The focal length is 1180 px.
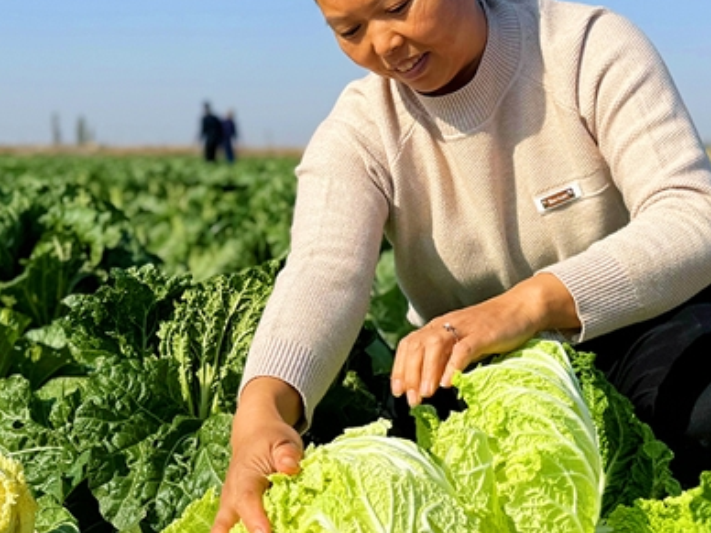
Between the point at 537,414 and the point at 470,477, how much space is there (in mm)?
165

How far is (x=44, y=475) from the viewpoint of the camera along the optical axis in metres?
3.14

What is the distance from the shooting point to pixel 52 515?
9.60 ft

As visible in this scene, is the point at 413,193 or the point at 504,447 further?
the point at 413,193

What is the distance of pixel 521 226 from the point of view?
319cm

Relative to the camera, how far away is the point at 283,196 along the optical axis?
11.9 metres

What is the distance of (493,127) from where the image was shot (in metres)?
3.09

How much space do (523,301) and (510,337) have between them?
12cm

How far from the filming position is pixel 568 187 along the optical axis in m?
3.11

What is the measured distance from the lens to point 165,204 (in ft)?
38.9

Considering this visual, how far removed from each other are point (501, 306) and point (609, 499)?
0.47 meters

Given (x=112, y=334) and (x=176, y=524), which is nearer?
(x=176, y=524)

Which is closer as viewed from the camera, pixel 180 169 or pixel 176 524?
pixel 176 524

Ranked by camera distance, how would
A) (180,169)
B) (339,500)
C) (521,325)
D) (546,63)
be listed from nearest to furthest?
(339,500) → (521,325) → (546,63) → (180,169)

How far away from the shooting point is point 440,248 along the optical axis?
3.23 meters

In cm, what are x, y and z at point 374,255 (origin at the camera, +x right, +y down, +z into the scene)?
(5, -3, 293)

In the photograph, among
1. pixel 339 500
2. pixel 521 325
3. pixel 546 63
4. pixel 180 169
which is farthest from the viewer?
pixel 180 169

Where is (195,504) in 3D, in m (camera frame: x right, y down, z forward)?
(-0.31, 0.47, 2.35)

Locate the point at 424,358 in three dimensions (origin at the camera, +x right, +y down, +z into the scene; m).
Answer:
(0.14, 0.18, 2.37)

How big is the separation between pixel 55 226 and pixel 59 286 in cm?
67

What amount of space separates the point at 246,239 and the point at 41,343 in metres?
3.89

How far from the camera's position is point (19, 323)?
450cm

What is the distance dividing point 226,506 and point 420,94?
1291 mm
